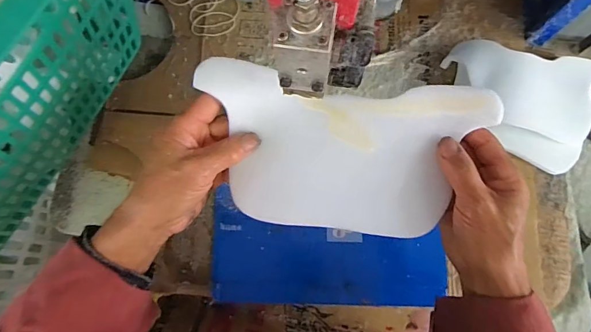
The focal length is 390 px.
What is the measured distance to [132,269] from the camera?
319 mm

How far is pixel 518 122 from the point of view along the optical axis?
528mm

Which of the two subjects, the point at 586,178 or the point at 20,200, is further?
the point at 586,178

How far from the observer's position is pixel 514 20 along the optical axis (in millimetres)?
572

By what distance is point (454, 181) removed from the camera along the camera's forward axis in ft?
1.074

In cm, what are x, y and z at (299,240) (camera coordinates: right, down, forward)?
(0.5, 9.8, 50.9)

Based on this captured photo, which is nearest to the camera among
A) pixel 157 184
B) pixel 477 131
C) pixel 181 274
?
pixel 157 184

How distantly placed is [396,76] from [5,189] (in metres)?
0.489

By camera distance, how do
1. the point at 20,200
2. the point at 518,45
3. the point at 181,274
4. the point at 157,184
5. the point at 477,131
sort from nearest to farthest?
1. the point at 157,184
2. the point at 477,131
3. the point at 20,200
4. the point at 181,274
5. the point at 518,45

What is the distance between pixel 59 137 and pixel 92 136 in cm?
16.7

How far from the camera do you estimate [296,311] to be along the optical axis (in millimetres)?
567

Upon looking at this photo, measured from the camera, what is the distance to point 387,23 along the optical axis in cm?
58.9

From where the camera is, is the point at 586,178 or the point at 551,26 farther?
the point at 586,178

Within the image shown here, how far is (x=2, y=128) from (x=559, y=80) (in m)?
0.648

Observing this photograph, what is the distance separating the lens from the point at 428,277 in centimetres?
50.5

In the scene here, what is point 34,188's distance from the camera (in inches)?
15.72

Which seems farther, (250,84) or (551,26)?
(551,26)

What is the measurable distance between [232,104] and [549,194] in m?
0.461

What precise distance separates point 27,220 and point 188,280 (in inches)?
9.81

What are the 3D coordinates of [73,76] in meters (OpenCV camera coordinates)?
(-0.213, -0.086, 0.364)

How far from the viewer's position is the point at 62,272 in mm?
293

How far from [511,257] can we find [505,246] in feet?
0.039

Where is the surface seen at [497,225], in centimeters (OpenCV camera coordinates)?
(15.8, 4.6, 30.6)
